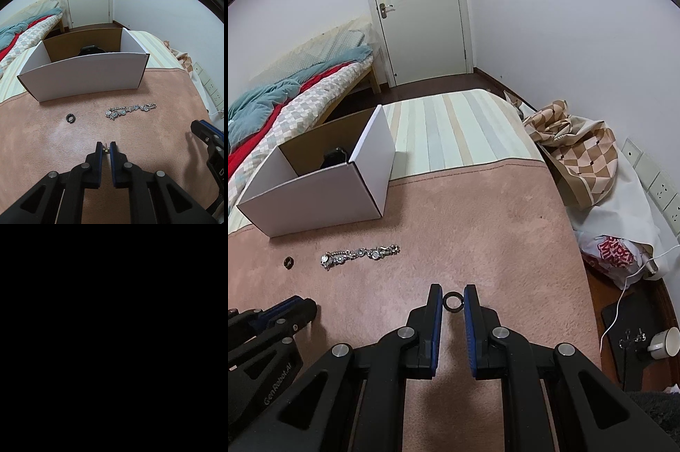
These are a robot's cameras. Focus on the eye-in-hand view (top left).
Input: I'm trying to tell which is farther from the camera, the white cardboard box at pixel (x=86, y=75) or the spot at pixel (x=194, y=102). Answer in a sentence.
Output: From the camera's viewpoint, the farther of the white cardboard box at pixel (x=86, y=75) and the spot at pixel (x=194, y=102) is the spot at pixel (x=194, y=102).
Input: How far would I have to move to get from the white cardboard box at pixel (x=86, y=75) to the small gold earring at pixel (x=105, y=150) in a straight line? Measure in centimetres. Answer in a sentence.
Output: Going straight from the white cardboard box at pixel (x=86, y=75) to the small gold earring at pixel (x=105, y=150) covers 10.1 centimeters.
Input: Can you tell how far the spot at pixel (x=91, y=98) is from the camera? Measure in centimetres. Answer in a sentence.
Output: The camera sees the spot at pixel (x=91, y=98) at a depth of 16.5 centimeters.
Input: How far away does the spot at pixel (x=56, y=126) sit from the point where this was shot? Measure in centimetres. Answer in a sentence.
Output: The depth at the spot at pixel (x=56, y=126) is 14.0 centimeters.
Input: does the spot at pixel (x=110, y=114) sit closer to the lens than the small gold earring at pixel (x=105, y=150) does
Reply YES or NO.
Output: NO.
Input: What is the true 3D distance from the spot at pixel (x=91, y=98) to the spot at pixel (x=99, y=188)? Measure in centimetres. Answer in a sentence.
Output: Taking depth into account, the spot at pixel (x=91, y=98) and the spot at pixel (x=99, y=188) are 13.2 centimeters apart.
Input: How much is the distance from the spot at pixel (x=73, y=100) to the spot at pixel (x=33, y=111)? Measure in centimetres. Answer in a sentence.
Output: The distance from the spot at pixel (x=73, y=100) to the spot at pixel (x=33, y=111) is 7.9 centimeters.
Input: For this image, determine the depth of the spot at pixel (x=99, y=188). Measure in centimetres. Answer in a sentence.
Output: From the lens, the spot at pixel (x=99, y=188) is about 10.3 centimeters away.
